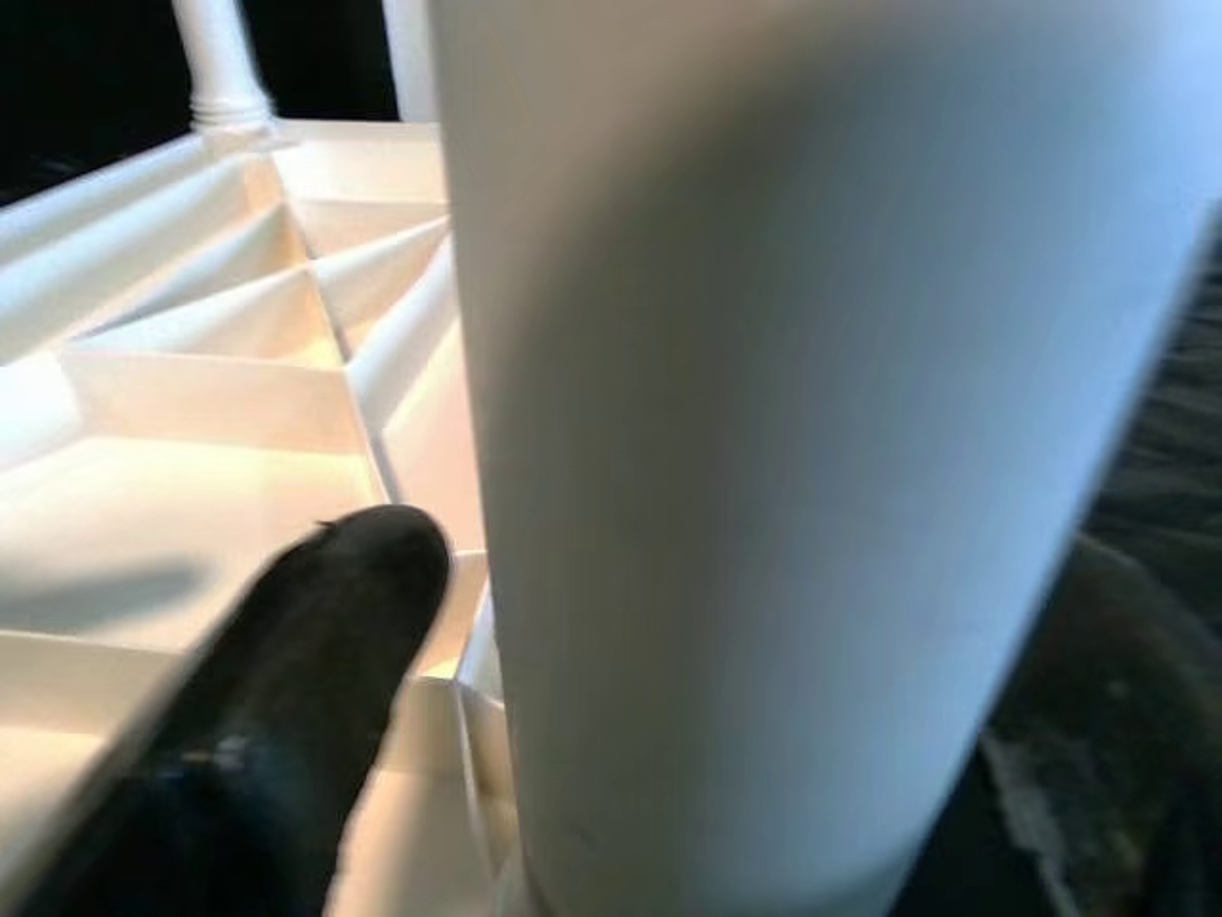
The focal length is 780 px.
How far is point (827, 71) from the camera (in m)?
0.036
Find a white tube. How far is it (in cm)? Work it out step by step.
Position in the image: (226, 94)
Edges: (190, 68), (250, 58)
Apparent size = √((250 − 190)² + (68 − 58)²) = 61 px
Actual size ≈ 3.4 cm
Distance from the camera = focal length × actual size / apparent size = 780 × 3.4 / 61 = 43.5 cm
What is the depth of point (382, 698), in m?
0.072
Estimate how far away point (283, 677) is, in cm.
6.3
